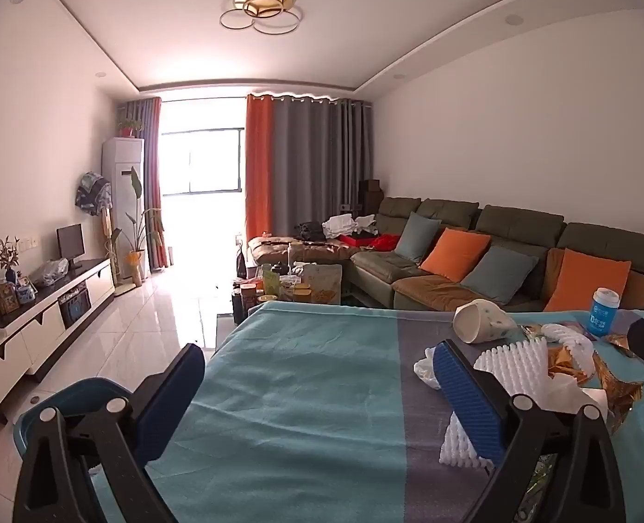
Question: Tell me the distance from the camera to the spot at x=300, y=221.
[A] 3.75 m
[B] 1.74 m
[C] 1.18 m
[D] 2.55 m
Answer: A

Question: Tell me the distance from the camera to the spot at x=386, y=420.
[A] 0.40 m
[B] 0.69 m
[C] 0.23 m
Answer: C

Question: Tell me the distance from the camera to the spot at x=153, y=322.
[A] 1.90 m
[B] 1.01 m
Answer: A

Question: Tell me the distance from the camera to the spot at x=348, y=183.
[A] 5.92 m
[B] 3.77 m
[C] 9.30 m
Answer: B

Question: Tell me the distance from the camera to the spot at x=277, y=32.
[A] 4.01 m
[B] 1.85 m
Answer: B

Question: Tell me the distance from the camera to the spot at x=362, y=415.
[A] 0.23 m
[B] 0.50 m
Answer: A

Question: Give me the depth of the spot at x=95, y=342.
[A] 1.03 m
[B] 1.47 m
Answer: B

